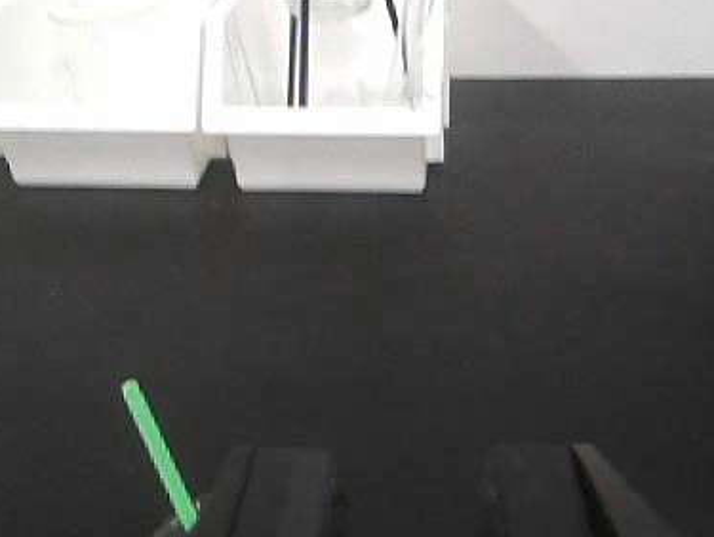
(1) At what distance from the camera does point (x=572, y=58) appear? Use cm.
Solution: 79.3 centimeters
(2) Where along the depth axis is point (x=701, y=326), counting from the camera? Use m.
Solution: 0.500 meters
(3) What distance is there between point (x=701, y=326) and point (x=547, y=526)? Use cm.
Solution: 43.6 centimeters
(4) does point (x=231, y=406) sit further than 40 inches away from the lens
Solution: no
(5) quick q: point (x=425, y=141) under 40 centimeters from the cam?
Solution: no
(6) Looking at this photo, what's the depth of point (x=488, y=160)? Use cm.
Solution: 67.5 centimeters
